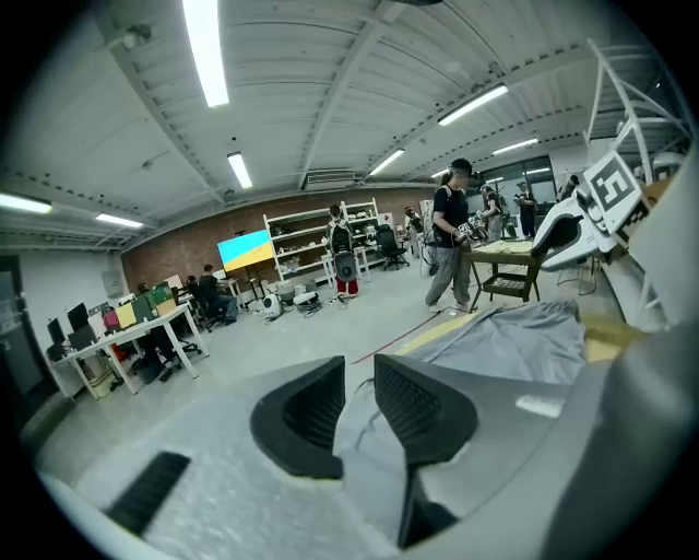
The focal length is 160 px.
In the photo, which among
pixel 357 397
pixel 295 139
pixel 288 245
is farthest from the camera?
pixel 288 245

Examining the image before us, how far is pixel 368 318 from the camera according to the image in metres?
1.992

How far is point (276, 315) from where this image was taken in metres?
2.637

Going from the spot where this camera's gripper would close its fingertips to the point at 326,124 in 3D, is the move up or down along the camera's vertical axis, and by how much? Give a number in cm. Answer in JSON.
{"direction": "up", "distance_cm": 222.1}

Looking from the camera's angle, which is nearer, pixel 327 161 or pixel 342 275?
pixel 342 275

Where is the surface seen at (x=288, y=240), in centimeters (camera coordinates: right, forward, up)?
(-174.9, 410.3, 93.2)

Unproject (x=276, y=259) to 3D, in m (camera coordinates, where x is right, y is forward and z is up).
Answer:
(-1.829, 3.613, 0.369)

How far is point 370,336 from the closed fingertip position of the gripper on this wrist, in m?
1.612

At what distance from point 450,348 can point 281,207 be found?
4.802 m

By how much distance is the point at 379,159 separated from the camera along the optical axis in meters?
3.692

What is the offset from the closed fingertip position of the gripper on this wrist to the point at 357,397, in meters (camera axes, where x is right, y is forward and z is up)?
(-0.005, 0.114, -0.137)

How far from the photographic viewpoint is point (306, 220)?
14.176ft

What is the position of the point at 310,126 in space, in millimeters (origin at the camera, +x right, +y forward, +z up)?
(-706, 2020, 2343)

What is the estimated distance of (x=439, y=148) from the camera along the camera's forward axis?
3395 mm

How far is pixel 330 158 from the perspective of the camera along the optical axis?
3.223 meters

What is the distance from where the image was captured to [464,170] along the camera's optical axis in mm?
1289

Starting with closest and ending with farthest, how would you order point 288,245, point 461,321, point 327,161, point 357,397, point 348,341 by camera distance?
point 357,397, point 461,321, point 348,341, point 327,161, point 288,245

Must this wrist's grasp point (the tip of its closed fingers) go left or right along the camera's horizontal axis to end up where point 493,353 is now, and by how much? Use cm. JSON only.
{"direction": "right", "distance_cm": 21.8}

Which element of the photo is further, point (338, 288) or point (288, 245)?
point (288, 245)

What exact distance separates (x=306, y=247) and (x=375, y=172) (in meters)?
2.542

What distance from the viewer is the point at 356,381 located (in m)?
1.081

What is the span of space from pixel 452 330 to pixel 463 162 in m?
1.792

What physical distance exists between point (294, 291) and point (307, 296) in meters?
0.693

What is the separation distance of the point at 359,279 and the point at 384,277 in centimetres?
63.2

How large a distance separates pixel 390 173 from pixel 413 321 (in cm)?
492.9

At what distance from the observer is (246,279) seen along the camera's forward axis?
3790 mm

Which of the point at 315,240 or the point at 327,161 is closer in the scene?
the point at 327,161
